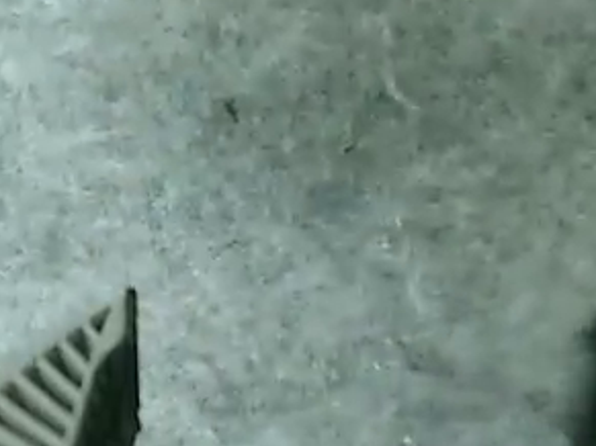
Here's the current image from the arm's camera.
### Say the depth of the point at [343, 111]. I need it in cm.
12 cm.

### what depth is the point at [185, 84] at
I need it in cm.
12 cm.

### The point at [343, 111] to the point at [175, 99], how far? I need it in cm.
2 cm.

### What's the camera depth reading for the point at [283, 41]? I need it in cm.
12 cm.

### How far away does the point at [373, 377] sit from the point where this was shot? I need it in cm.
13 cm.

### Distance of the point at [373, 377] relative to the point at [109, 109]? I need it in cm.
5 cm.

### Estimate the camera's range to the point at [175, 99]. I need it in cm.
12 cm.

